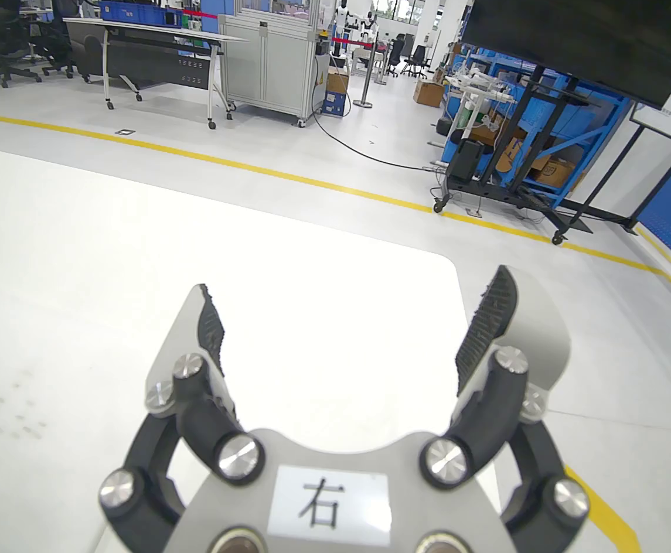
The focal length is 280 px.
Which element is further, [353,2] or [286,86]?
[353,2]

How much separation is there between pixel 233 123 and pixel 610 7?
9.490ft

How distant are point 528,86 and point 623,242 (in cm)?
163.8

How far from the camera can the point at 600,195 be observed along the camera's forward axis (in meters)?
2.34

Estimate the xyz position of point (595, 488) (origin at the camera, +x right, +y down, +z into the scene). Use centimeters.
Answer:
(89.1, 72.7, 88.3)

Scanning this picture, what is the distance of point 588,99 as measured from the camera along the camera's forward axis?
5.220 feet

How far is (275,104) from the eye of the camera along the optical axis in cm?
289.4

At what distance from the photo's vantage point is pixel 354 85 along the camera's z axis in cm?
467.5

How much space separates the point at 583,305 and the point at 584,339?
0.32 m

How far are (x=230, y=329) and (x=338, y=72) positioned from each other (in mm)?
3828

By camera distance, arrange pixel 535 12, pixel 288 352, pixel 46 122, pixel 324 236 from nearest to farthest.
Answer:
pixel 288 352
pixel 324 236
pixel 535 12
pixel 46 122

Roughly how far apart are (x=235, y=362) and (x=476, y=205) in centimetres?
239.5

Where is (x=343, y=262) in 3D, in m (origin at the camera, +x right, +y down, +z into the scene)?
(0.015, -0.023, 0.444)

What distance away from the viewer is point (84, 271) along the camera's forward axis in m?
0.34

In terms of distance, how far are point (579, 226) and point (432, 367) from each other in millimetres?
2786

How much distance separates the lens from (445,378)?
13.34 inches

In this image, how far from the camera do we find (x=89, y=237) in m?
0.38

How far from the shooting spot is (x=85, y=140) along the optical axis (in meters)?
1.99

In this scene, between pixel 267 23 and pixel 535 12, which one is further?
pixel 267 23

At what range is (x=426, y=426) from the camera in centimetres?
29.6

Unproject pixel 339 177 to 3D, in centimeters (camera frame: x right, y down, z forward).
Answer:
(4.5, -80.9, 223.2)

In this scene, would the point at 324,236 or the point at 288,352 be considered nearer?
the point at 288,352

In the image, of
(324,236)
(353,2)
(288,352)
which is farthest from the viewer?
(353,2)
